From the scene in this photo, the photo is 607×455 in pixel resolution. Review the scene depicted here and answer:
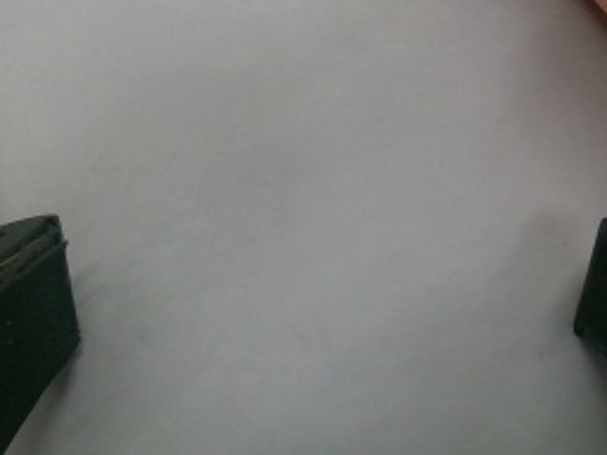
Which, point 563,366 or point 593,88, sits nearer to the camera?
point 563,366

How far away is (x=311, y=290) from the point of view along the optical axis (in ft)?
0.328

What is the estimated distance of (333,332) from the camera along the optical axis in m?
0.097

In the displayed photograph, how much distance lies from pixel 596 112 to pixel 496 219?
43 mm

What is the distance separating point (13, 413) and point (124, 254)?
0.032 m

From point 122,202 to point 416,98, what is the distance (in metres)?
0.070

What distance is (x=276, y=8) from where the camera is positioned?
0.131m

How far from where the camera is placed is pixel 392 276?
0.097 m

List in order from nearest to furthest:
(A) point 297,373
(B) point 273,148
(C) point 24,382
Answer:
(C) point 24,382 < (A) point 297,373 < (B) point 273,148

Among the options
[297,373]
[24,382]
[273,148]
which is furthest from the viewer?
[273,148]

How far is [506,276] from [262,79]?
6.9 cm

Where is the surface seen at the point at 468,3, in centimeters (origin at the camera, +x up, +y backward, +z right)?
(5.8, -13.6, 4.2)

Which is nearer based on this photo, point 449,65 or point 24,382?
point 24,382

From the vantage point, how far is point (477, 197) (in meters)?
0.111

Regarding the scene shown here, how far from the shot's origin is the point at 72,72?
0.107 meters

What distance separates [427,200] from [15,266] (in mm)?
73

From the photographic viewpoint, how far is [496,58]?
128 millimetres

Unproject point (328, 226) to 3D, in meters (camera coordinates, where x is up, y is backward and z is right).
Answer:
(0.000, -0.099, 0.005)

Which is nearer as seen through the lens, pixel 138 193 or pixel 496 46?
pixel 138 193

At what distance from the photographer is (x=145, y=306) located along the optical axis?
8.7cm

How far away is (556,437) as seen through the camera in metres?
0.081

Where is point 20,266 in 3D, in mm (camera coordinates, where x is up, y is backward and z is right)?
(-5, -70, -39)

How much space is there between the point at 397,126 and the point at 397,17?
0.111 ft
